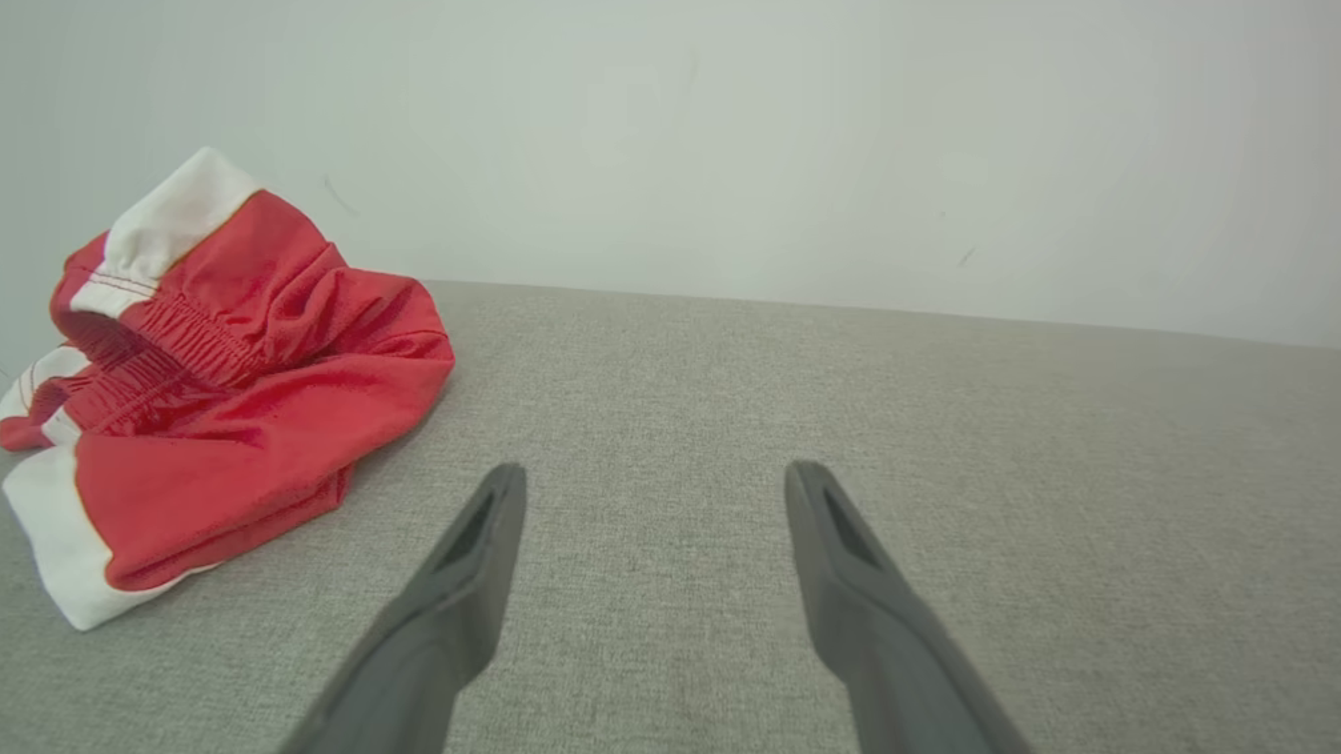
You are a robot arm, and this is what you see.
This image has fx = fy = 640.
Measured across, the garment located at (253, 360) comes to 15 centimeters.
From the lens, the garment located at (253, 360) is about 24 centimeters away.
